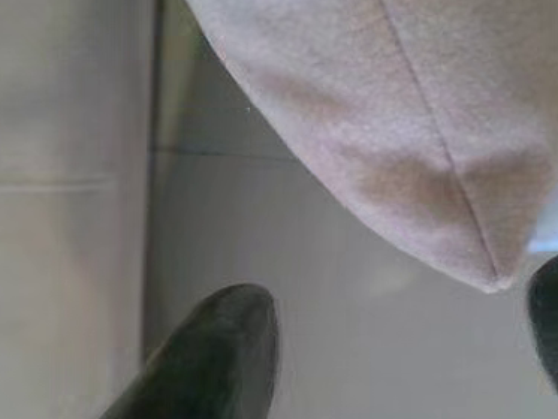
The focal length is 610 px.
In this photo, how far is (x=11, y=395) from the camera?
15.18 inches

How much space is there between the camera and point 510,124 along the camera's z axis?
0.424 feet

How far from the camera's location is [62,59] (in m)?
0.35

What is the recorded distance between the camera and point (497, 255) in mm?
140

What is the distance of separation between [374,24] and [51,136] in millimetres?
276

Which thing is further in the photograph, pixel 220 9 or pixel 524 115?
pixel 220 9

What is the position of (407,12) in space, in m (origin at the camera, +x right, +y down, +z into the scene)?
(0.026, -0.040, 0.122)

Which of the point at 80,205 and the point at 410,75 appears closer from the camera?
the point at 410,75

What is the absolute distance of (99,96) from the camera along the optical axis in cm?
37.7

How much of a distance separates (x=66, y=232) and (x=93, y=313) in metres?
0.06

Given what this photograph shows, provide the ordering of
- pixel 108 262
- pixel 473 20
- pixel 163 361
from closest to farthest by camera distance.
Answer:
pixel 163 361 → pixel 473 20 → pixel 108 262

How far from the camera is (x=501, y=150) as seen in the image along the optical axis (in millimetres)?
131

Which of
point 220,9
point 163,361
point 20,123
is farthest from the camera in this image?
point 20,123

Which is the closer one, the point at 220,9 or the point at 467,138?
the point at 467,138

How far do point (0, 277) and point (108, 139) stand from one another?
0.329 ft

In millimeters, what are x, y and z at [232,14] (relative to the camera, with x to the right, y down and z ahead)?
(-11, -47, 152)

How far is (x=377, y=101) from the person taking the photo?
13.5 cm

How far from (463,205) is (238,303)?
67 millimetres

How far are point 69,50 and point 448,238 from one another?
282 millimetres

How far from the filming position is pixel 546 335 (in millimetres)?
92

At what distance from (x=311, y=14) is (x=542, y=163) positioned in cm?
6.2

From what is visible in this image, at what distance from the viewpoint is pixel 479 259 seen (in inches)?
5.56

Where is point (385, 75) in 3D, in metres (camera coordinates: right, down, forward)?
(0.023, -0.029, 0.131)
